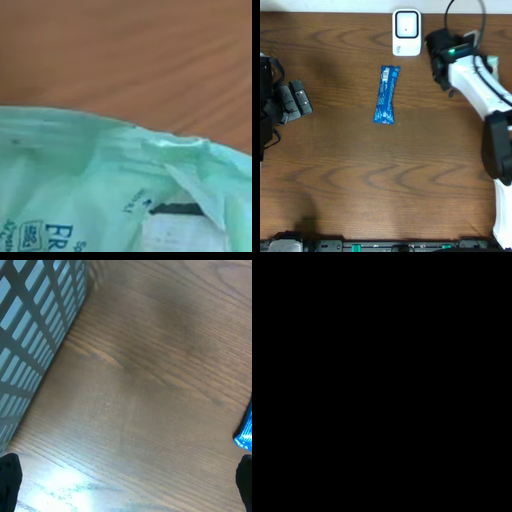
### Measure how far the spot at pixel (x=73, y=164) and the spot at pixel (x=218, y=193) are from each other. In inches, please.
0.9 inches

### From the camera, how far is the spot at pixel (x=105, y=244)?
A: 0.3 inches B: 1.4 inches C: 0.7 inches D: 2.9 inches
D

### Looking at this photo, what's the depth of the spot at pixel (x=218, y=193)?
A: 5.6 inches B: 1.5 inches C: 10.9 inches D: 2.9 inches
D

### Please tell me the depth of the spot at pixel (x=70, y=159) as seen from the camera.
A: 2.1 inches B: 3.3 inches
B

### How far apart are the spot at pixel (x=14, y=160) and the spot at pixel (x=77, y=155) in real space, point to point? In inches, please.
0.4 inches

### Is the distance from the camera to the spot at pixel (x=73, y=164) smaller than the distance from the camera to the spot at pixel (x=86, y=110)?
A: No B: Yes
B

